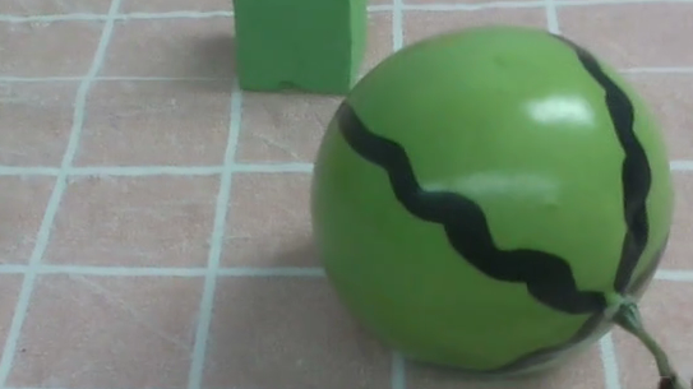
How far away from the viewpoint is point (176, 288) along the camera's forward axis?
301 mm

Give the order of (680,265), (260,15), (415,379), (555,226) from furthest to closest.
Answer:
(260,15)
(680,265)
(415,379)
(555,226)

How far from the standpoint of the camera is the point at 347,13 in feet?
1.102

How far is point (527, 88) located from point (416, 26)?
0.495 ft

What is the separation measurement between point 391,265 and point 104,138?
140mm

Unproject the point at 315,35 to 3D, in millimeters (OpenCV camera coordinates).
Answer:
(-9, -47, 341)

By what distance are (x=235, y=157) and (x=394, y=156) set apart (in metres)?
0.110

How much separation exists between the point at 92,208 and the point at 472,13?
145 millimetres

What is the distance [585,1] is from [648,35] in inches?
1.01

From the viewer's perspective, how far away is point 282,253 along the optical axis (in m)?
0.309

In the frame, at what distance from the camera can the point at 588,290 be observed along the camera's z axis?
239 mm

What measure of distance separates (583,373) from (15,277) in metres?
0.148

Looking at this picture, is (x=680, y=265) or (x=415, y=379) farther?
(x=680, y=265)

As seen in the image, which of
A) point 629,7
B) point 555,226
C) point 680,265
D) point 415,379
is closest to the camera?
point 555,226

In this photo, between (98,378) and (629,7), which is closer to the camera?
(98,378)

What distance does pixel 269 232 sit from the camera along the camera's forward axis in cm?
31.5

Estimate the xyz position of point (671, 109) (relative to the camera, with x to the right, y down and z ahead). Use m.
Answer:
(0.093, -0.025, 0.349)

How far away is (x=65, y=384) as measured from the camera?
278mm

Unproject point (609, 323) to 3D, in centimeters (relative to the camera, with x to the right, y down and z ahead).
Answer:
(5.4, 2.7, 24.9)

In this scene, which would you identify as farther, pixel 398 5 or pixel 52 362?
pixel 398 5

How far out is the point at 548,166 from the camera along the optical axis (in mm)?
233

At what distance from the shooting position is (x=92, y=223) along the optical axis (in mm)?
320

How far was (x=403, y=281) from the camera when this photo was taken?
0.239 meters
